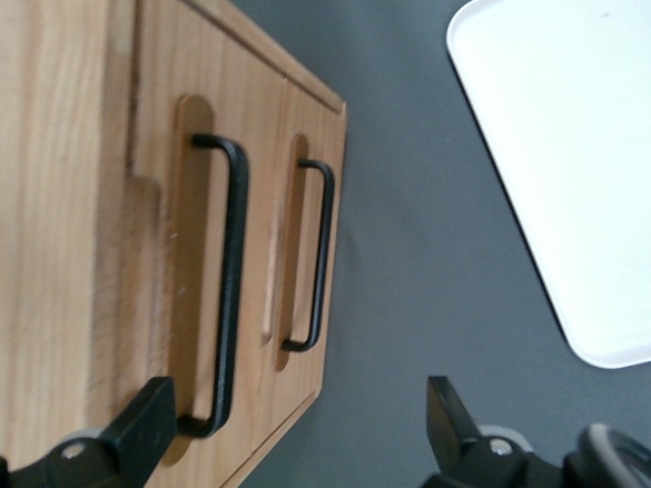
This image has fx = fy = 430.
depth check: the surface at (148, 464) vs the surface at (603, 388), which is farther the surface at (603, 388)
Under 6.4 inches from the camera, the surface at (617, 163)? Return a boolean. false
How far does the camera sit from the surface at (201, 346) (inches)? 10.0 inches
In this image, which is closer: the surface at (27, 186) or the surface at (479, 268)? the surface at (27, 186)
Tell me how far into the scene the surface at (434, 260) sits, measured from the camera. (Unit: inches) 18.2 inches
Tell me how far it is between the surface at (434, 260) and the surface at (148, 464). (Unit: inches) 15.0 inches
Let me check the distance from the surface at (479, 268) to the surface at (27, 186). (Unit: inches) 15.5 inches
